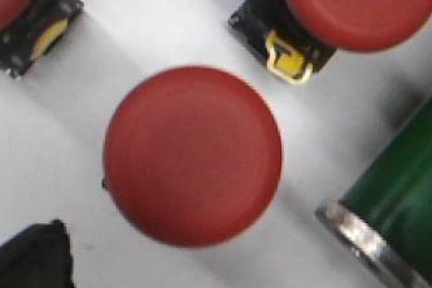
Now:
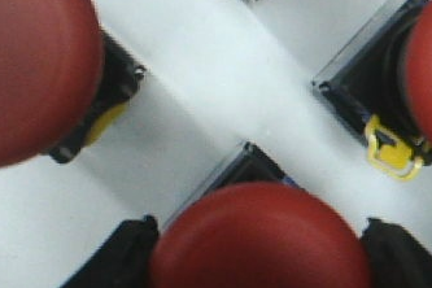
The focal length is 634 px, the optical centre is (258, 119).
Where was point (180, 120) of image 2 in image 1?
[116, 55]
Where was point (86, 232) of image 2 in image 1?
[36, 154]
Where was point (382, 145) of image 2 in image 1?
[279, 56]
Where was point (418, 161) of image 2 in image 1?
[309, 67]
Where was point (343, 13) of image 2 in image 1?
out of view
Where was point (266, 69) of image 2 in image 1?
[188, 10]
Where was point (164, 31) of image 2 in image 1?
out of view
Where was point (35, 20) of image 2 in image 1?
out of view
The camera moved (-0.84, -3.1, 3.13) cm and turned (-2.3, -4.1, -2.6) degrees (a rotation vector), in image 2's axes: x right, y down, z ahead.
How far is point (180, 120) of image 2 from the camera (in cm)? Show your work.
Same point in image 1: (116, 55)
Lens distortion: small
With the camera's turn undone = (116, 55) rotated by (2.3, 4.1, 2.6) degrees = (166, 25)
Disparity in y = 25 - 120 = -95 px
Pixels from centre = 25 - 119 = -94 px
Depth = (focal length * move down - pixels from centre * move ahead) / disparity = (634 * (-3.1) - (-94) * 3.13) / (-95) = (-1965.4 - (-294.22)) / (-95) = -1671.18 / (-95) = 17.6 cm
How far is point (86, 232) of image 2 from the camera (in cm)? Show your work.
Same point in image 1: (36, 154)
Lens distortion: small
With the camera's turn undone = (36, 154) rotated by (2.3, 4.1, 2.6) degrees = (85, 119)
Disparity in y = 119 - 232 = -113 px
Pixels from centre = 119 - 119 = 0 px
Depth = (focal length * move down - pixels from centre * move ahead) / disparity = (634 * (-3.1) - 0 * 3.13) / (-113) = (-1965.4 - 0) / (-113) = -1965.4 / (-113) = 17.4 cm
